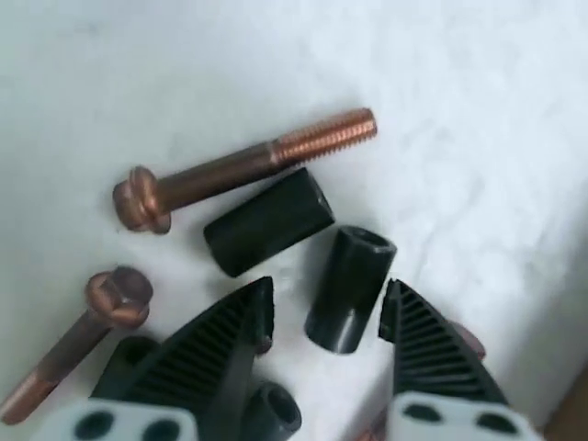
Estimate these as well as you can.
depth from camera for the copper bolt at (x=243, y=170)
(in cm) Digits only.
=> 11.4
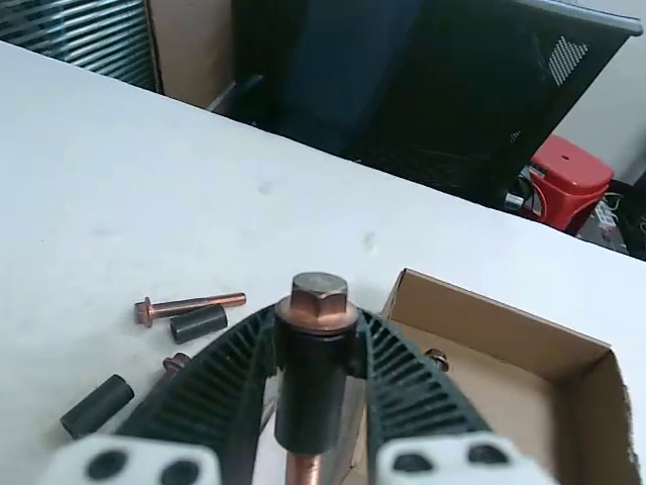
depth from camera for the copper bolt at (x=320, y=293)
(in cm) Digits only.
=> 11.3
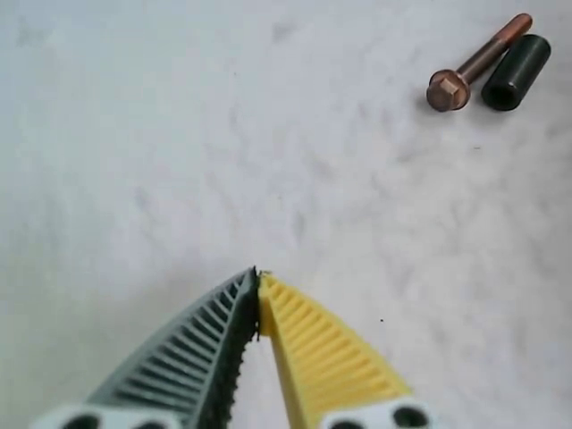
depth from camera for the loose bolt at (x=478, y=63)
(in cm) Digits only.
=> 18.7
